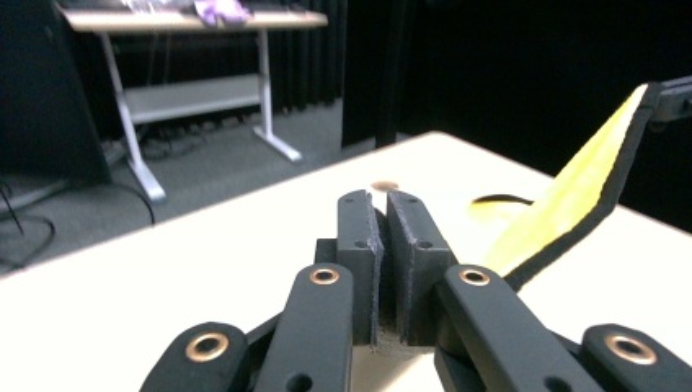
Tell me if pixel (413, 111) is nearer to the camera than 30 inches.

no

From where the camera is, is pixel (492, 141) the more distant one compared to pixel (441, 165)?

yes

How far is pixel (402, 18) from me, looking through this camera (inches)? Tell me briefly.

I'd estimate 40.9 inches.

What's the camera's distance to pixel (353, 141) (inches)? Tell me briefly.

Estimated at 66.6 inches.

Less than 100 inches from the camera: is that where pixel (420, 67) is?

yes

